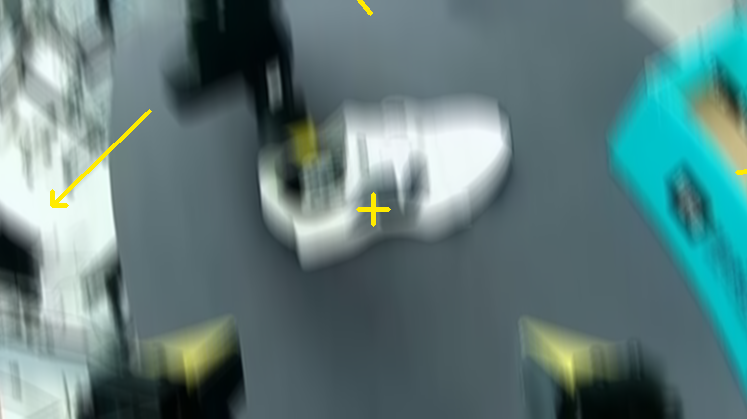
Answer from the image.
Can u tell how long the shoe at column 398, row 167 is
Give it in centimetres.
approximately 28.9cm

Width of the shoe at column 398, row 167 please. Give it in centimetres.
approximately 11.4cm

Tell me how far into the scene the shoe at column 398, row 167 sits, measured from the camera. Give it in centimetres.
approximately 39.2cm

